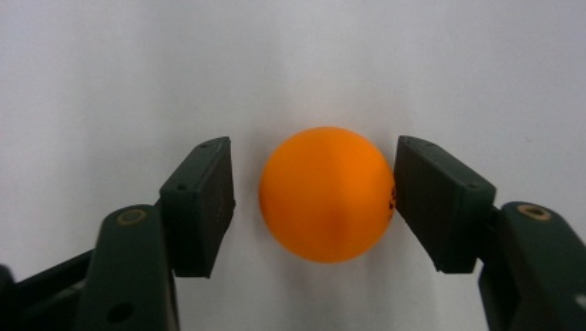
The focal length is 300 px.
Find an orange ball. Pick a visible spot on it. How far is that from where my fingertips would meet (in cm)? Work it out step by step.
Where the fingertips would meet: pixel (316, 182), depth ≈ 11.2 cm
Orange ball: pixel (328, 195), depth ≈ 7.7 cm
Ahead = object depth − fingertip depth = 7.7 − 11.2 = -3.5 cm
Right of the fingertips ≈ 0.0 cm
Down from the fingertips ≈ 0.1 cm
Distance = √(ahead² + right² + down²) = √((-3.5)² + 0.0² + 0.1²) = 3.5 cm
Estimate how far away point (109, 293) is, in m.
0.048
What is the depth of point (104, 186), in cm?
11.1
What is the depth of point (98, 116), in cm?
11.2
